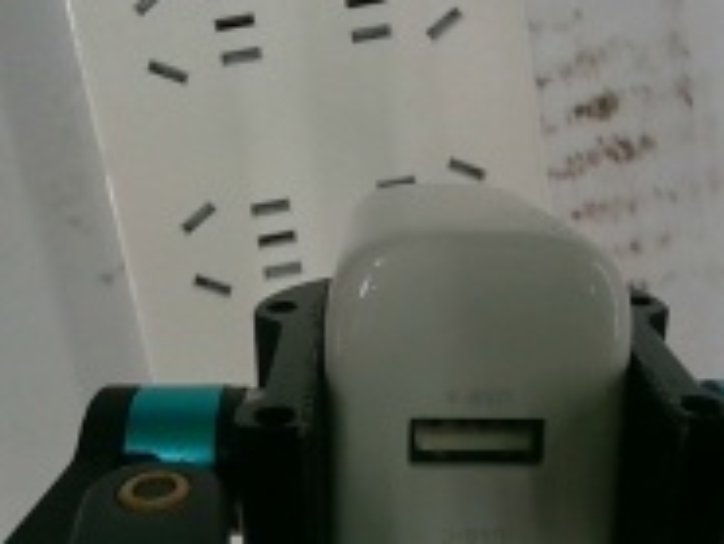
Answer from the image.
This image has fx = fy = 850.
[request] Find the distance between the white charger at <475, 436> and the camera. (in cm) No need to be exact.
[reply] 8 cm.
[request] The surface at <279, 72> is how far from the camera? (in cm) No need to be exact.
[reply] 16 cm.
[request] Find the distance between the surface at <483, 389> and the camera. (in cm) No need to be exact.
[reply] 8 cm.
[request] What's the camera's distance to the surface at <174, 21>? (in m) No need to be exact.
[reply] 0.16 m.
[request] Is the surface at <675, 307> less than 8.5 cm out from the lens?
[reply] No.
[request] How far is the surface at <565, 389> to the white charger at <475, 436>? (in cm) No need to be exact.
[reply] 1 cm.
